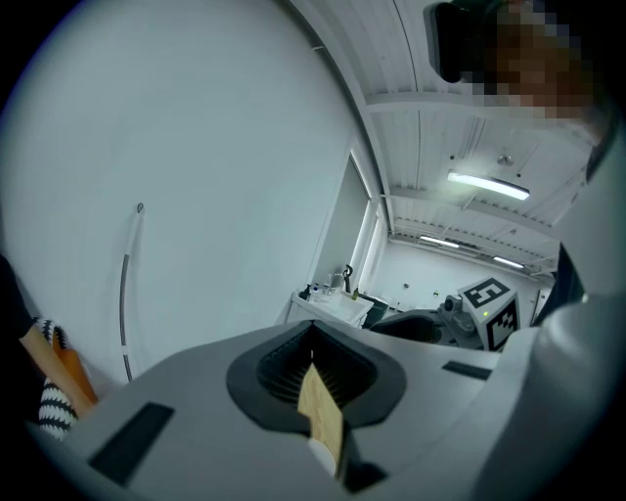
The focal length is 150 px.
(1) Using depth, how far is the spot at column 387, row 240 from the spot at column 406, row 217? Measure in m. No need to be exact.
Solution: 1.1 metres
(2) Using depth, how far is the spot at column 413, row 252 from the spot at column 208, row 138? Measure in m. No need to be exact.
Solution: 5.0 metres
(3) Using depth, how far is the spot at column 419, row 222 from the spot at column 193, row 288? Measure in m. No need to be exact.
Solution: 4.4 metres
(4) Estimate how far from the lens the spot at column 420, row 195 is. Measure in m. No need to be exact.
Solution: 2.1 metres
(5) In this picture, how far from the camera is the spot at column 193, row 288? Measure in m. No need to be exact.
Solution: 0.6 metres
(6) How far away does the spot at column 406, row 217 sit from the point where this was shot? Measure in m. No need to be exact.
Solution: 3.3 metres
